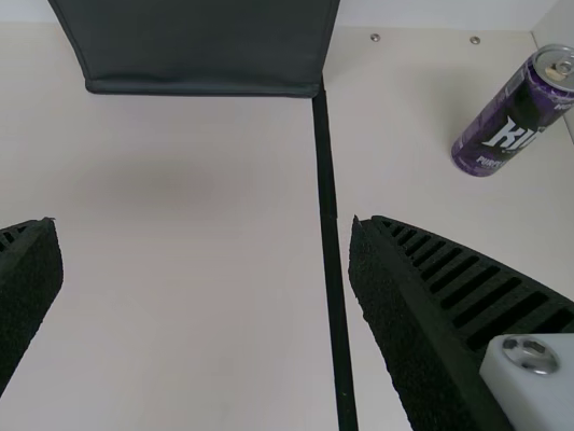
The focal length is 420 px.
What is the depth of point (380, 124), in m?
0.524
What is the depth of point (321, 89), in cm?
54.4
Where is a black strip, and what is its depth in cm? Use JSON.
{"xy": [330, 225], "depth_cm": 46.5}
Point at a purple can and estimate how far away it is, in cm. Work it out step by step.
Pixel: (520, 111)
Edge pixels: (500, 89), (540, 133)
Size in the image = √((540 − 500)² + (133 − 89)²) = 59 px
Actual size ≈ 5.6 cm
Distance = focal length × actual size ÷ size in the image = 420 × 5.6 ÷ 59 = 39.9 cm
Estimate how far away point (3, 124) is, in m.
0.515
